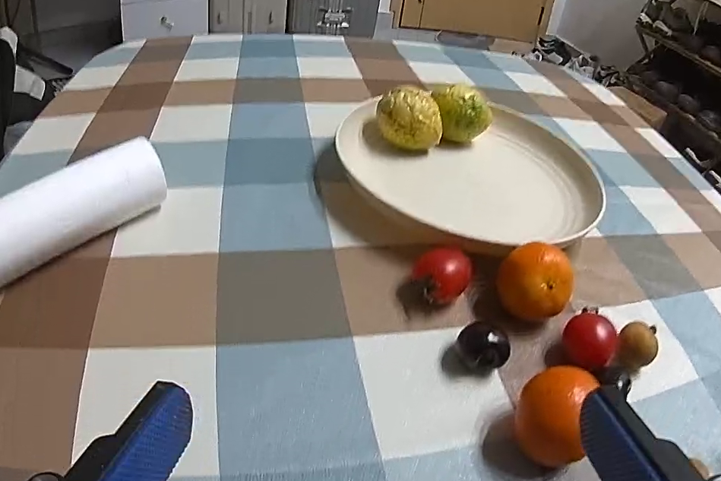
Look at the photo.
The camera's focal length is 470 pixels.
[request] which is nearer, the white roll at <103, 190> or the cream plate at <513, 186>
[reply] It's the white roll.
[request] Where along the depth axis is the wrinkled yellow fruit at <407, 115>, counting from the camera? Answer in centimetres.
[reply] It's 35.1 cm away.
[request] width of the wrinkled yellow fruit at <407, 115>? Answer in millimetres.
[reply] I'd estimate 49 mm.
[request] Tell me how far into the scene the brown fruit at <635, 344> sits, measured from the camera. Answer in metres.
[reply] The brown fruit at <635, 344> sits about 0.238 m away.
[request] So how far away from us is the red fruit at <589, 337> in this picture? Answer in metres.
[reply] Around 0.231 m.
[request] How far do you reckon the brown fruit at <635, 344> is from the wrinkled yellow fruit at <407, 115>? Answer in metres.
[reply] It comes to 0.233 m.
